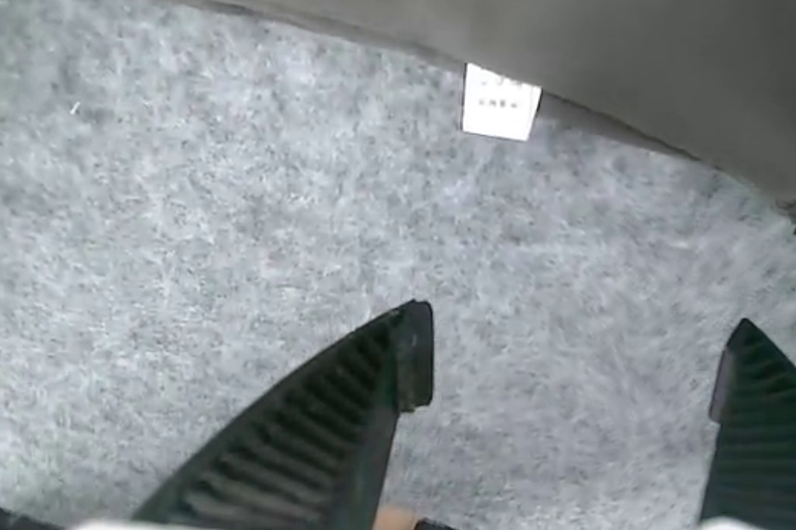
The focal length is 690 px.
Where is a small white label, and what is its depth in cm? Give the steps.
Location: (500, 100)
Endpoints: (463, 97), (537, 109)
Apparent span = √((537 - 463)² + (109 - 97)²) = 75 px
Actual span ≈ 1.6 cm
Distance = focal length · actual span / apparent span = 690 · 1.6 / 75 = 14.7 cm
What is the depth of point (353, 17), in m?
0.15
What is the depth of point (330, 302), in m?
0.19
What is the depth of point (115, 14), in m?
0.15
